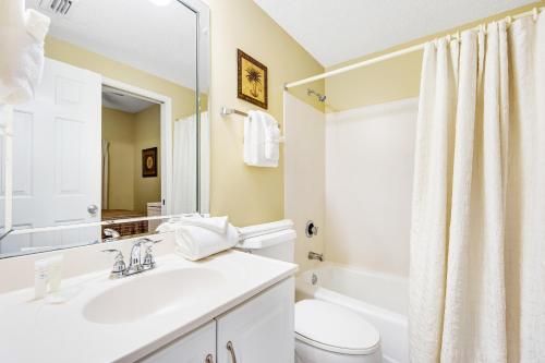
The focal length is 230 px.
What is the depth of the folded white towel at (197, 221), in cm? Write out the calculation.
Endpoints: (162, 223), (228, 226)
Physical size ≈ 28.5 cm
Size in the image = √((228 − 162)² + (226 − 223)²) = 66 px
Distance from the camera = focal length × physical size ÷ size in the image = 230 × 28.5 ÷ 66 = 99.3 cm
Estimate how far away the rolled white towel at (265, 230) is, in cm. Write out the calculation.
Endpoints: (239, 234), (293, 224)
Physical size ≈ 31.3 cm
Size in the image = √((293 − 239)² + (234 − 224)²) = 55 px
Distance from the camera = focal length × physical size ÷ size in the image = 230 × 31.3 ÷ 55 = 130.9 cm
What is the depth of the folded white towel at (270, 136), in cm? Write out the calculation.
Endpoints: (270, 115), (273, 166)
Physical size ≈ 30.7 cm
Size in the image = √((273 − 270)² + (166 − 115)²) = 51 px
Distance from the camera = focal length × physical size ÷ size in the image = 230 × 30.7 ÷ 51 = 138.5 cm
